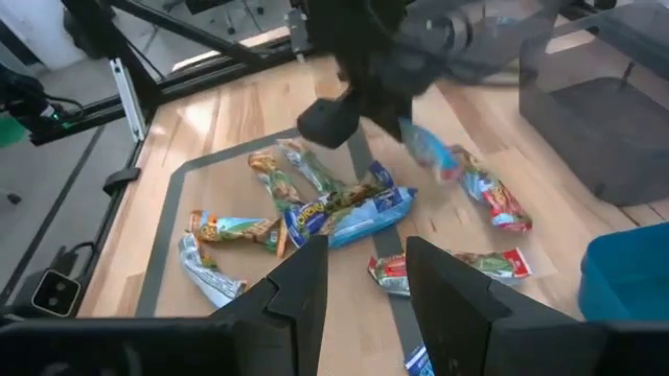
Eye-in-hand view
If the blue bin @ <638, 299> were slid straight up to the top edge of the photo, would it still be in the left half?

no

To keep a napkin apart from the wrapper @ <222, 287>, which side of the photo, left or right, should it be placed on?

right

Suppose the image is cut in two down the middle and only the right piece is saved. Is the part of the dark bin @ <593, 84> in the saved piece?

yes

